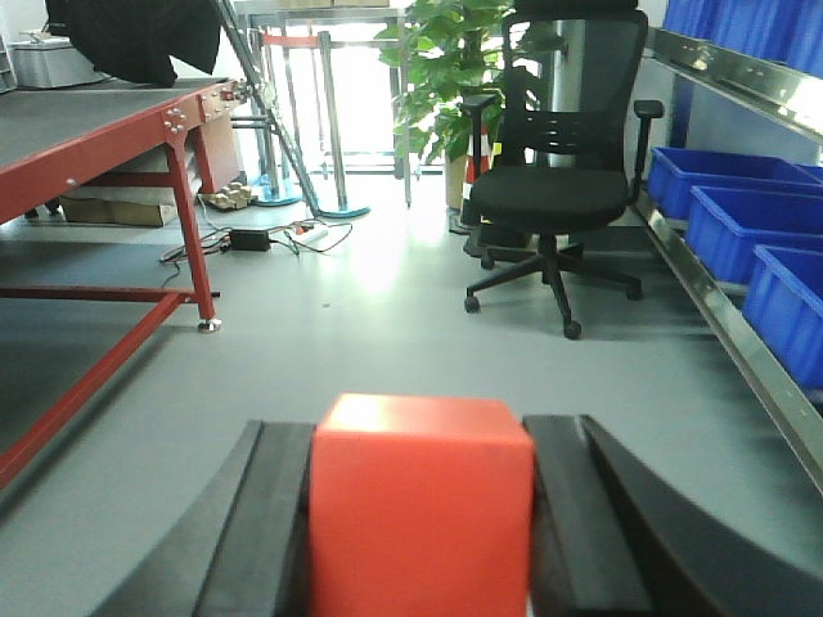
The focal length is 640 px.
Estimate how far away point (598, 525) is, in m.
0.08
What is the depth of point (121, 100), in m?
2.03
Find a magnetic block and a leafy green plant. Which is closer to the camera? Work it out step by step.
Magnetic block: at (421, 482), depth ≈ 8.7 cm
Leafy green plant: at (450, 37), depth ≈ 272.6 cm
Compare the depths: 8.7 < 272.6
Closer to the camera: magnetic block
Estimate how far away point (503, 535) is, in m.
0.09
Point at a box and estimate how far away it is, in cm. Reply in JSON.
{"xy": [785, 305], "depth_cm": 131.7}
